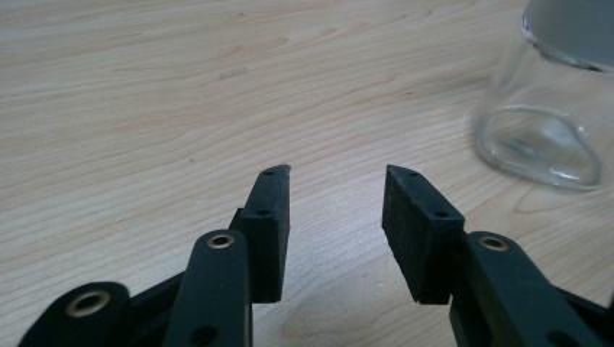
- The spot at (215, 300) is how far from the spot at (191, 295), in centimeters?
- 0.4 cm.
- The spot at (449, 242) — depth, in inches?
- 2.8 in.
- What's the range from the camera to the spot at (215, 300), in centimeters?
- 5.2 cm.
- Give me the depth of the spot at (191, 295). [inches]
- 2.1 in.
